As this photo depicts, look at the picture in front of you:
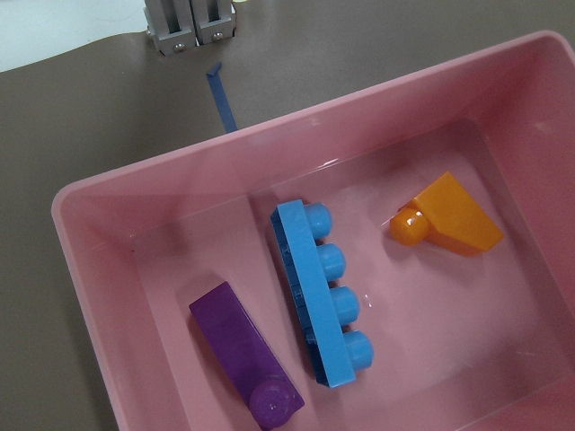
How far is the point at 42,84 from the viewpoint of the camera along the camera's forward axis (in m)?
0.34

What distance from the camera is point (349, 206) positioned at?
1.104 feet

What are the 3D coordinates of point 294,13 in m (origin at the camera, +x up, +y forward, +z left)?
(0.182, 0.373, -0.006)

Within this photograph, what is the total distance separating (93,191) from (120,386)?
10.3cm

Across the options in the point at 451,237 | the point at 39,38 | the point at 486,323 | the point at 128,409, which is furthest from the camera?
the point at 39,38

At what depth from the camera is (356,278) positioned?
12.77 inches

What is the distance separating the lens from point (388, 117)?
0.29 meters

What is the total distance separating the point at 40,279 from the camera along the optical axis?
0.30 metres

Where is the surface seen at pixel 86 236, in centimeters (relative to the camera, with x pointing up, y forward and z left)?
(-1.1, 24.0, 11.5)

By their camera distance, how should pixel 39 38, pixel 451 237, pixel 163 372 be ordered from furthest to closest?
pixel 39 38 > pixel 451 237 > pixel 163 372

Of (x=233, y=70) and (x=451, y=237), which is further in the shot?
(x=233, y=70)

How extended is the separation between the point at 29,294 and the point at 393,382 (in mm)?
275

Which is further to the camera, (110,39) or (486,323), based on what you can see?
(110,39)

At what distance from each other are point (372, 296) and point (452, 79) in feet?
0.54

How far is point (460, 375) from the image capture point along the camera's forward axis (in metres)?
0.32

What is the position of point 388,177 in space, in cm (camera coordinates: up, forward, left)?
(3.4, 34.6, -8.3)

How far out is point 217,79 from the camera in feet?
1.16

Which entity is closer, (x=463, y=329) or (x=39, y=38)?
(x=463, y=329)

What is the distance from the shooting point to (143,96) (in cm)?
34.3

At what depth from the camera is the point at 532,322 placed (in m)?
0.33

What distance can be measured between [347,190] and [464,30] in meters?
0.20

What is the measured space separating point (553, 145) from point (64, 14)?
1.666ft

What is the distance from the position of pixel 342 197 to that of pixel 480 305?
0.14m
